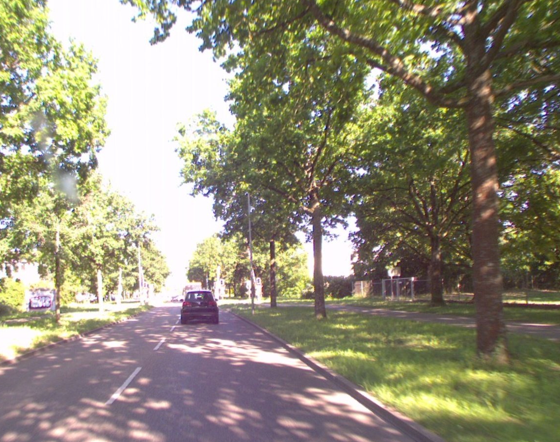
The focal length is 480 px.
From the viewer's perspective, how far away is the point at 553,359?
8759mm

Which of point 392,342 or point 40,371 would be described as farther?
point 392,342

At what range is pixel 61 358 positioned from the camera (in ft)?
35.9

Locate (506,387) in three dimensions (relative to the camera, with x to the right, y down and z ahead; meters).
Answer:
(2.93, 2.21, 6.66)

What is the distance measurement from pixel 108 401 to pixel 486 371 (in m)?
5.73

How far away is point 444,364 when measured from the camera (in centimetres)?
823

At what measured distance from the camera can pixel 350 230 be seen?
107 feet

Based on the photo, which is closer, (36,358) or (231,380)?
(231,380)

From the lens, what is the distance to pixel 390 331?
1436 cm

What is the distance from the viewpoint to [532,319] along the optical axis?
16276 millimetres

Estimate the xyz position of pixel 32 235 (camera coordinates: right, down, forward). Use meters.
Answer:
(-13.09, 0.63, 23.49)

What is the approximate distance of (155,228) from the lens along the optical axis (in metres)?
35.4

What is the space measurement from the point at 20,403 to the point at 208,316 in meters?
15.5

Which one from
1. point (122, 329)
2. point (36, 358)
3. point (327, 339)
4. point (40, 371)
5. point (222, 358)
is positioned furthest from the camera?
point (122, 329)

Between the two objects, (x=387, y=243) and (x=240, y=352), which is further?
(x=387, y=243)

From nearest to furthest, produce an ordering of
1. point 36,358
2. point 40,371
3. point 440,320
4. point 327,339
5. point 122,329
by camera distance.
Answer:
point 40,371 → point 36,358 → point 327,339 → point 440,320 → point 122,329

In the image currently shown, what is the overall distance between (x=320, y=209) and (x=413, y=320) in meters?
5.82

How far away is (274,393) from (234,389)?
25.2 inches

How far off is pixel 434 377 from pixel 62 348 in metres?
10.8

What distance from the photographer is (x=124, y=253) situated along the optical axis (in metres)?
36.3

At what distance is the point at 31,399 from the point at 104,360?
414 cm

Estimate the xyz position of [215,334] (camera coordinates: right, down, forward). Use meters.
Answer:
(-2.33, 3.94, 16.33)

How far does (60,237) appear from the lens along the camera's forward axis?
24393mm
